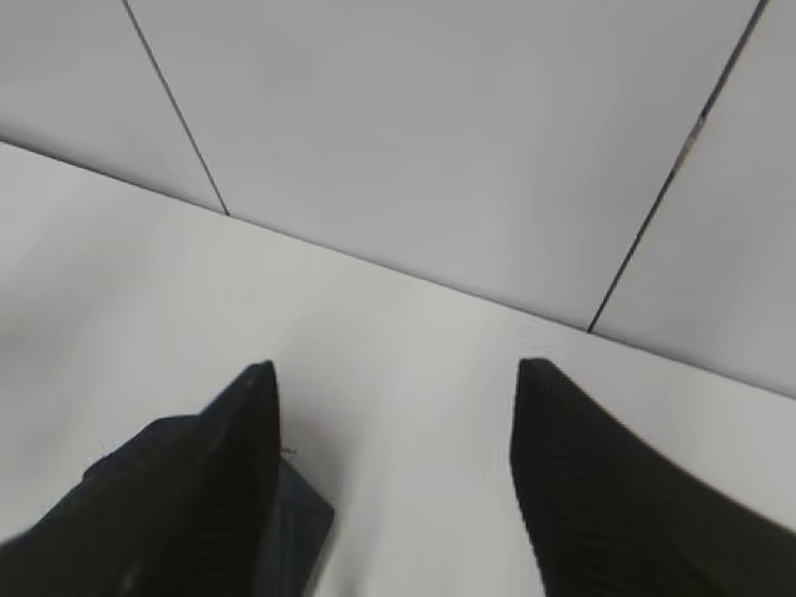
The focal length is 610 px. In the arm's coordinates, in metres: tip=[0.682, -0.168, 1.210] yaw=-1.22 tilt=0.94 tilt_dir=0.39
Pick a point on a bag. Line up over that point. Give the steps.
Bag: at (306, 530)
Going straight down, the gripper lands at: (412, 566)
Offset right in the picture ≈ -0.082 m
Offset up in the picture ≈ 0.025 m
Picture right, in the arm's axes = (cos(yaw), sin(yaw)) = (cos(-1.22), sin(-1.22)) = (0.344, -0.939)
Picture up, in the arm's axes = (-sin(yaw), cos(yaw)) = (0.939, 0.344)
Move = offset right × picture right + offset up × picture up = -0.082 × (0.344, -0.939) + 0.025 × (0.939, 0.344) = (-0.005, 0.086) m
New position = tip + move = (0.682, -0.168) + (-0.005, 0.086) = (0.677, -0.082) m
Distance to move = √((-0.005)² + 0.086²) = 0.086 m
Already lined up (within 0.02 m)? 0.086 ≥ 0.02, so no
